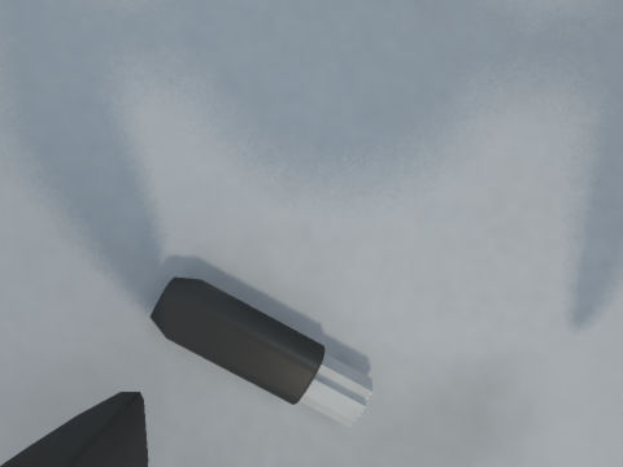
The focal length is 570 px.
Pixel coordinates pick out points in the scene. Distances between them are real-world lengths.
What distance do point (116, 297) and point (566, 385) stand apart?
0.120 metres

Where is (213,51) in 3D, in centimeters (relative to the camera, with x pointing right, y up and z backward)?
(-2.2, 4.2, -13.3)

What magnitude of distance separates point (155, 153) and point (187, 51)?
0.083 ft

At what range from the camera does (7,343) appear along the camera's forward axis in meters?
0.156

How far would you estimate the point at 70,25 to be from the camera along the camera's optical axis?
13.4cm

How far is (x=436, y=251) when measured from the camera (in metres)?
0.140

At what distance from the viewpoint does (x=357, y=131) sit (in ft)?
0.441

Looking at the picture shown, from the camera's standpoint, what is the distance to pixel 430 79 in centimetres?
13.0

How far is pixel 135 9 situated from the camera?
0.433ft

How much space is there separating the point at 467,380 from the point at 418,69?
81mm

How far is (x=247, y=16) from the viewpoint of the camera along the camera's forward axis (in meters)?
0.130

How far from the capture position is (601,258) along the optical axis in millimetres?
137

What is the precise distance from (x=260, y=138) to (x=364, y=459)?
91 millimetres

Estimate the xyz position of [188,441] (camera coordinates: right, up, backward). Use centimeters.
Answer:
(-3.3, -5.7, -15.9)

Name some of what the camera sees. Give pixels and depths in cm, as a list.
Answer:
- plug (260, 349): 13.7 cm
